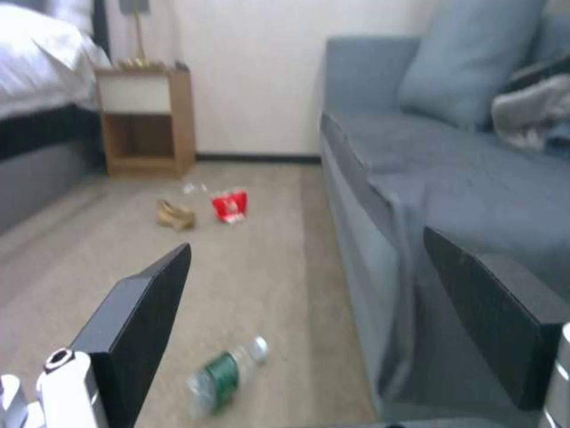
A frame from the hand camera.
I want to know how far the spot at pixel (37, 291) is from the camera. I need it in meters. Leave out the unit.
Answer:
0.80
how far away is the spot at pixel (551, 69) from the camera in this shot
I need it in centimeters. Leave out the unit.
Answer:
78
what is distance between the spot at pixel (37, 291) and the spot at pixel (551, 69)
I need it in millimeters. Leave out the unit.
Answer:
1464
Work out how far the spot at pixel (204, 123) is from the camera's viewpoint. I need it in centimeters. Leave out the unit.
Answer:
186
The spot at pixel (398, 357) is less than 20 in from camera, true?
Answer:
yes
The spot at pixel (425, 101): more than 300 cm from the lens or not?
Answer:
no
